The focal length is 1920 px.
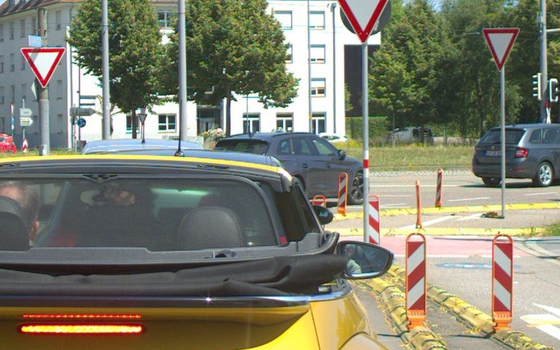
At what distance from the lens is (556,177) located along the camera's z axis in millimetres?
43968

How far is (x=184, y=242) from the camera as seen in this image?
5.72 m

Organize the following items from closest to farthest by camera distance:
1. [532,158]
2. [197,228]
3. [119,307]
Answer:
[119,307] → [197,228] → [532,158]

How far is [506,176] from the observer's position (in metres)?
44.6

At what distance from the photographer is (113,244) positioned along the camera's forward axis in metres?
5.72

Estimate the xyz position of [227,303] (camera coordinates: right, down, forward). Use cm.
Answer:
(-13, 31, 475)

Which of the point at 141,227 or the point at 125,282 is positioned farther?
the point at 141,227

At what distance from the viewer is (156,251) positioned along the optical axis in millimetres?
5715

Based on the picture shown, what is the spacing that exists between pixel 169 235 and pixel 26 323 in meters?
1.31

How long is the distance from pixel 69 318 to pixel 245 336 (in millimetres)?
452

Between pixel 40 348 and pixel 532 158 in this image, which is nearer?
pixel 40 348

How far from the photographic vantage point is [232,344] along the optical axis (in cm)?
462

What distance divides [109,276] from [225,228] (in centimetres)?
92

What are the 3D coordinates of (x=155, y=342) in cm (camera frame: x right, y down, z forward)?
(-29, 39, 454)

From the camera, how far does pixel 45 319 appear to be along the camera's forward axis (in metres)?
4.64

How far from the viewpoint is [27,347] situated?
15.0ft

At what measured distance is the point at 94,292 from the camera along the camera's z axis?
4.76 m

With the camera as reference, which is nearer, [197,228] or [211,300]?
[211,300]

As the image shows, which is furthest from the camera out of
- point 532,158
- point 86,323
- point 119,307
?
point 532,158

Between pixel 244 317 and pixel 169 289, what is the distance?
22 cm

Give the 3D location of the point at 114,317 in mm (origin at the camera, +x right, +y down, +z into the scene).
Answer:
(-401, 344, 4654)

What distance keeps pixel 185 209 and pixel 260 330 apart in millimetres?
1255

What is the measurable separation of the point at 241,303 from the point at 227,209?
39.8 inches
